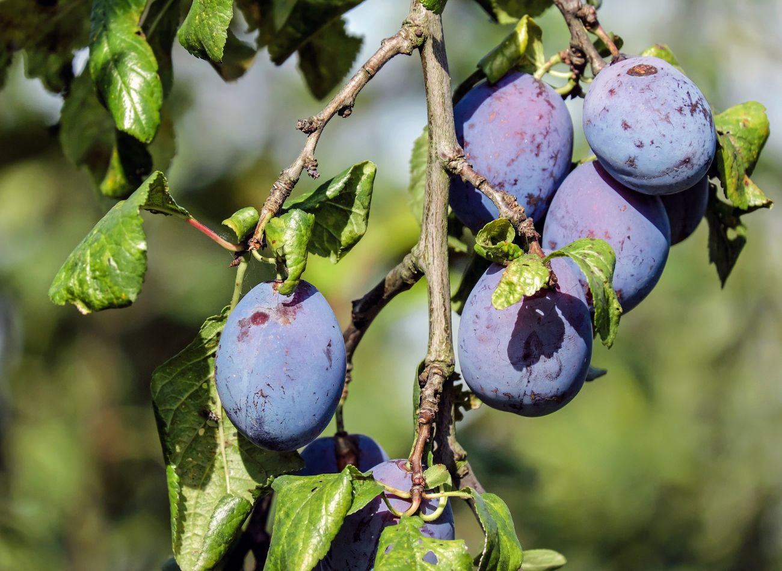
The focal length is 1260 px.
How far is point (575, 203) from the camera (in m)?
0.363
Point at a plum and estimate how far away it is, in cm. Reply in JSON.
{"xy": [280, 365], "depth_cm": 31.7}
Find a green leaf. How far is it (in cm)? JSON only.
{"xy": [112, 253], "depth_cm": 30.3}
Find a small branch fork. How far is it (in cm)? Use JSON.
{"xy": [323, 118], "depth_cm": 32.0}
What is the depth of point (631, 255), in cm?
35.9
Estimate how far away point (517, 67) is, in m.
0.392
